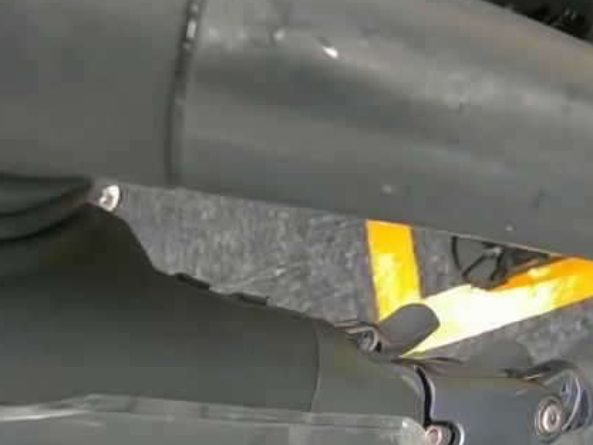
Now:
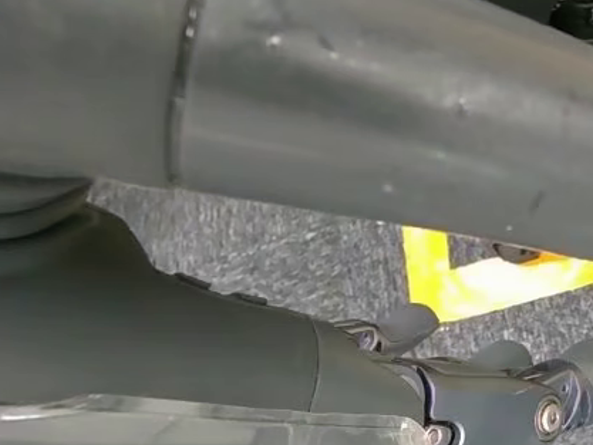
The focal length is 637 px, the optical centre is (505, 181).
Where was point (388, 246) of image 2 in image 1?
[358, 280]
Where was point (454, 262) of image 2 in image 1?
[424, 292]
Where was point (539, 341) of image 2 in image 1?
hidden
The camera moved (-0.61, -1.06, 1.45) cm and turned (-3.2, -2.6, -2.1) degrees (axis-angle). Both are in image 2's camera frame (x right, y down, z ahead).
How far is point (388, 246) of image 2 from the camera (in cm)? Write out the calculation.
Match in image 1: (358, 280)
Lens distortion: small
Corrected for the turn = (358, 280) rotated by (3.2, 2.6, 2.1) degrees = (386, 238)
Shift in y = 238 - 246 = -8 px, too small to triangulate
Estimated depth ~ 88.4 cm
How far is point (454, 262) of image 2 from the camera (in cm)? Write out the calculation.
Match in image 1: (424, 292)
Lens distortion: small
Corrected for the turn = (424, 292) rotated by (3.2, 2.6, 2.1) degrees = (450, 253)
Shift in y = 253 - 262 = -9 px, too small to triangulate
Estimated depth ~ 83.0 cm
